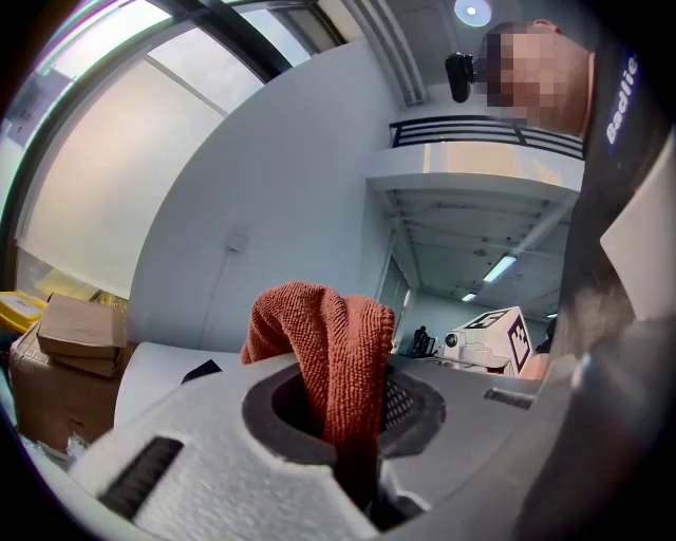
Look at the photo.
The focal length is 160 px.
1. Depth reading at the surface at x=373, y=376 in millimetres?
about 70 mm
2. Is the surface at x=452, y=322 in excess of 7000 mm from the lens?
no
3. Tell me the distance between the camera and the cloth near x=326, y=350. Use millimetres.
about 79 mm
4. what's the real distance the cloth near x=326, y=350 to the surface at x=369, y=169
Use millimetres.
about 1713 mm
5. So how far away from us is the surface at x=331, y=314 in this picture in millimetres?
about 86 mm
